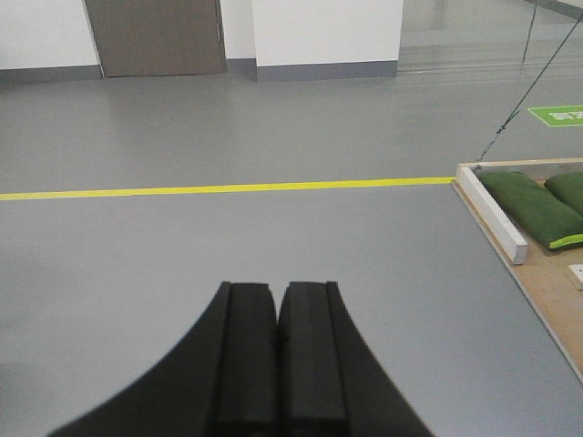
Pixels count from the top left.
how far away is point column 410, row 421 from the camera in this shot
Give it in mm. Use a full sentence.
Measured from the camera, point column 410, row 421 is 92 mm away.

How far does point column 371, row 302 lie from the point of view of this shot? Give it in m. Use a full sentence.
The distance between the lens and point column 371, row 302 is 1.318 m.

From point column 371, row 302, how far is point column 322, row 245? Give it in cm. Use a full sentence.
As the crow flies, point column 371, row 302 to point column 322, row 245 is 30.2 cm.

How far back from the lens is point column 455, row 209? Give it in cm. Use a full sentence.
In this image, the depth of point column 455, row 209 is roughly 170.1 cm.

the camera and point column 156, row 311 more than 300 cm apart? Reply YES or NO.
NO

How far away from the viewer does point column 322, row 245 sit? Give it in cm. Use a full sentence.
The depth of point column 322, row 245 is 155.5 cm.

